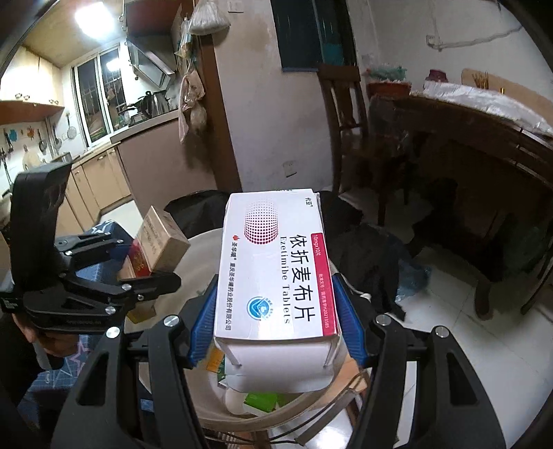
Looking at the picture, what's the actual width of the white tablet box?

roughly 59 mm

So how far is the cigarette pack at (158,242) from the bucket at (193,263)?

Approximately 154 mm.

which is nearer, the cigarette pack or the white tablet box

The white tablet box is closer to the camera.

